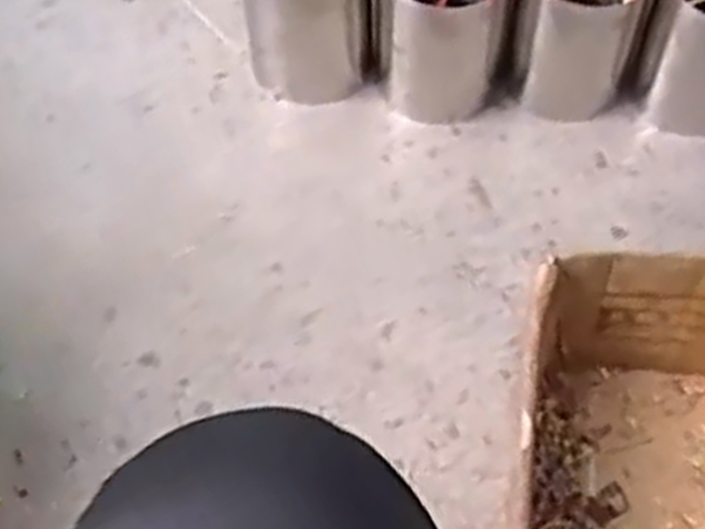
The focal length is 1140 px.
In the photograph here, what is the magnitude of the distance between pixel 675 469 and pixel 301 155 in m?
0.44

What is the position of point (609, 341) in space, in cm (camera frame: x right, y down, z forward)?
(20.7, 6.2, 90.8)

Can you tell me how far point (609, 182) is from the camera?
105.1 cm

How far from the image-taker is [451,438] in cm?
92.0

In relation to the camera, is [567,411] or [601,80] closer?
[567,411]

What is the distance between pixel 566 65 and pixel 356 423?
38.2 centimetres

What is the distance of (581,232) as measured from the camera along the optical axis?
101.4cm

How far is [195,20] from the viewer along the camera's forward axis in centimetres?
113.2

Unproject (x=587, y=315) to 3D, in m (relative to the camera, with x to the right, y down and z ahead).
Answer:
(0.183, 0.040, 0.879)

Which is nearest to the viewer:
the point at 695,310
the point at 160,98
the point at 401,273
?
the point at 695,310

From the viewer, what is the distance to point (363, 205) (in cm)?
102.2

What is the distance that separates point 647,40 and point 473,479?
0.42m

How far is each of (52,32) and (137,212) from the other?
23.2 centimetres

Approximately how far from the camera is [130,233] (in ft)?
3.33

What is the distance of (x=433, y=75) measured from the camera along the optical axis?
104.4 centimetres

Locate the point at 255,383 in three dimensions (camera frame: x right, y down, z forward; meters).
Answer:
(-0.080, 0.098, 0.944)

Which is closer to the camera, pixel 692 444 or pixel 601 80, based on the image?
pixel 692 444

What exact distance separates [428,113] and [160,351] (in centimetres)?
33.6

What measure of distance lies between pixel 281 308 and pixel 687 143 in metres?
0.41

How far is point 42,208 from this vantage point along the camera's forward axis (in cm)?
101.7

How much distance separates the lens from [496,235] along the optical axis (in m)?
1.02

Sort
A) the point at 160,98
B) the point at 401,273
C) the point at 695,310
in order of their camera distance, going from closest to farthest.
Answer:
1. the point at 695,310
2. the point at 401,273
3. the point at 160,98

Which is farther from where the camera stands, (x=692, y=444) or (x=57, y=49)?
(x=57, y=49)
